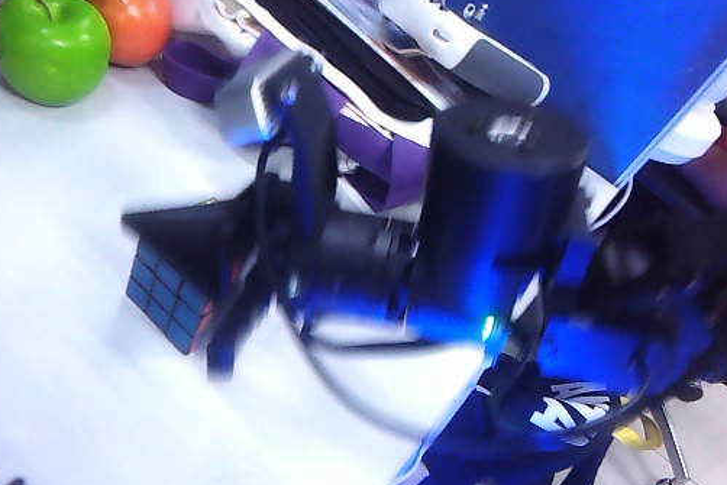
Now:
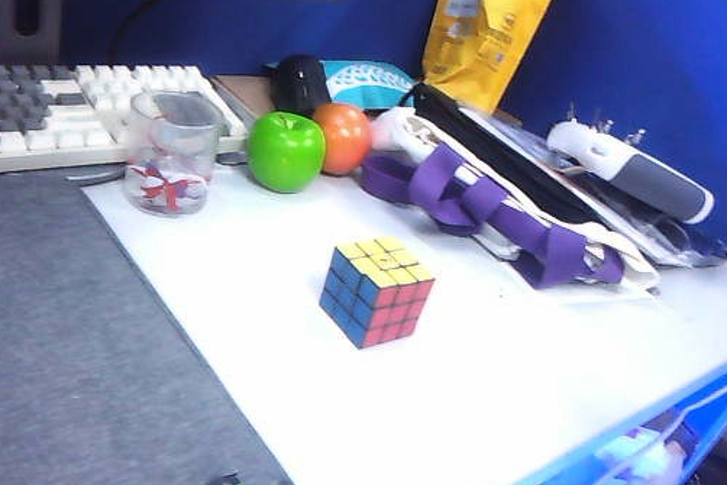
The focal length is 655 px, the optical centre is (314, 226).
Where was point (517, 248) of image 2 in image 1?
[357, 165]
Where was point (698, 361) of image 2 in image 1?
hidden
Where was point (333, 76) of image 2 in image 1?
out of view
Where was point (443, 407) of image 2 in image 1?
[292, 416]
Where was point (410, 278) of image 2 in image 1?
hidden
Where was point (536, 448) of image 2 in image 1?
[393, 443]
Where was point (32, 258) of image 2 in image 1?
out of view
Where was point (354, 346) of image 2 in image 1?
[178, 352]
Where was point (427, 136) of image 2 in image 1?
[246, 21]
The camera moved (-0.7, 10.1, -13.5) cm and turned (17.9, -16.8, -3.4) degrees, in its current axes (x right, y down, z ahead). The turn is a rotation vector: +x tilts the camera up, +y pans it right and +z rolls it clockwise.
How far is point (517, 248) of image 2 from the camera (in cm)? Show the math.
Same point in image 1: (357, 165)
Lens distortion: small
Corrected for the turn = (357, 165) rotated by (-17.9, 16.8, 3.4) degrees = (562, 386)
Parallax in y = 386 - 248 = 138 px
Pixels from centre = 386 - 226 = 160 px
Depth = (focal length · move down - pixels from centre · move ahead) / parallax = (655 · 10.1 - 160 · (-13.5)) / 138 = (6615.5 - (-2160)) / 138 = 8775.5 / 138 = 63.6 cm
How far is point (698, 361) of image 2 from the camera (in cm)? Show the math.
Same point in image 1: hidden, so can't triangulate
Estimated depth ≈ 58.5 cm
